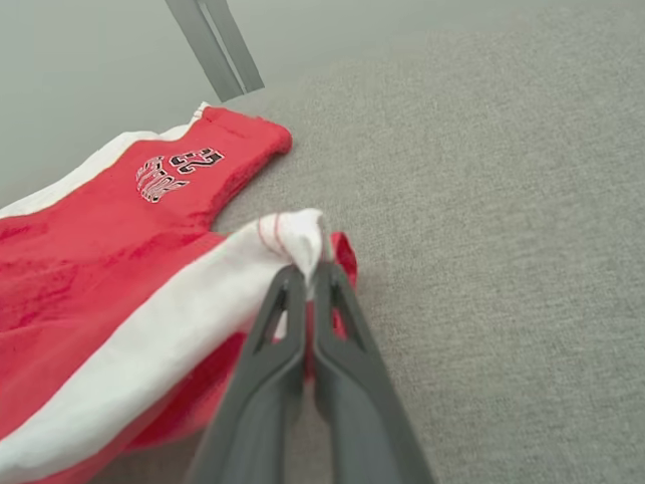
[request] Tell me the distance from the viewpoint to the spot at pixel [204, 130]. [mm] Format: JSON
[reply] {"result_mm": 367}
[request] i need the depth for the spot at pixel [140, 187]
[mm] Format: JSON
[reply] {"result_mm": 338}
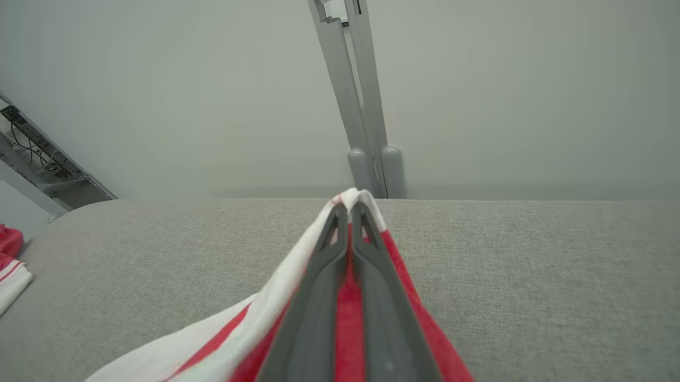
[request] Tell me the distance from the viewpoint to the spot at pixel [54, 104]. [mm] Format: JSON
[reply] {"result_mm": 591}
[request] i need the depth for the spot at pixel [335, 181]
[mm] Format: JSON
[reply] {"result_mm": 576}
